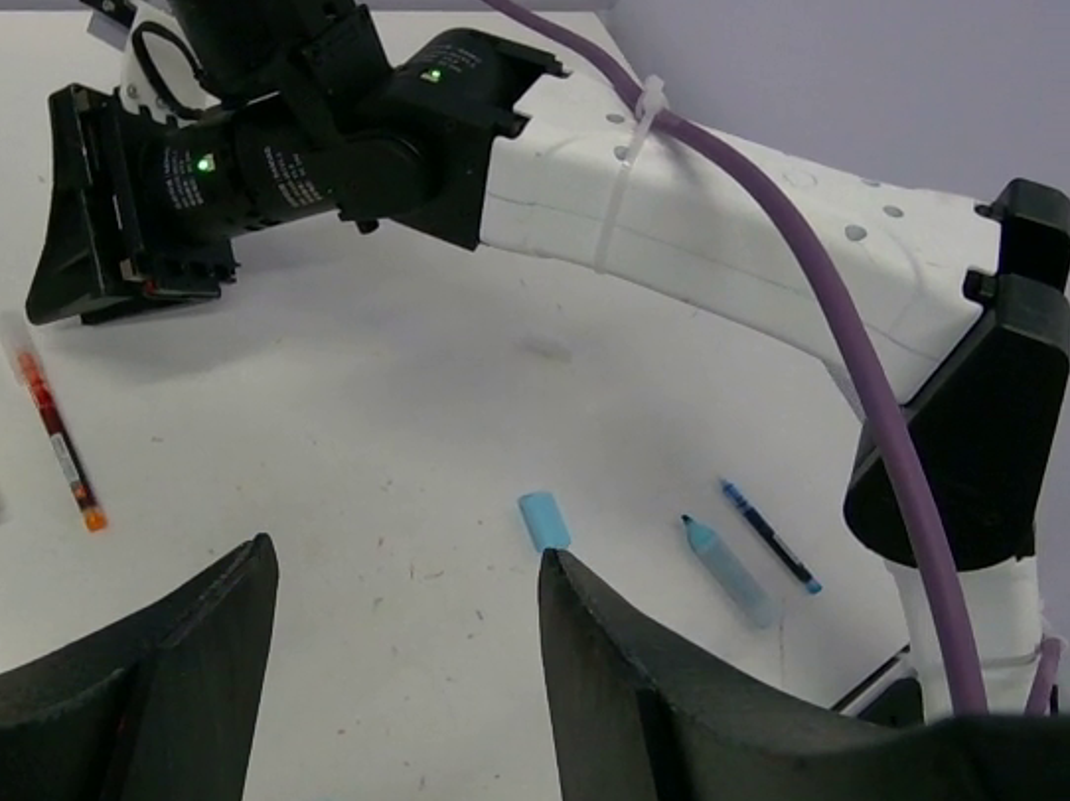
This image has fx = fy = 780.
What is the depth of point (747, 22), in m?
0.740
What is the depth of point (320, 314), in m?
0.538
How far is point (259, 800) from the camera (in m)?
0.406
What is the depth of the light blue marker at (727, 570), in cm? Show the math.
Actual size ≈ 10.7 cm
Edge pixels: (681, 517), (775, 624)
Size in pixels = sqrt((775 - 681)^2 + (624 - 517)^2) = 142 px
Distance = focal length * actual size / size in pixels = 780 * 10.7 / 142 = 58.8 cm
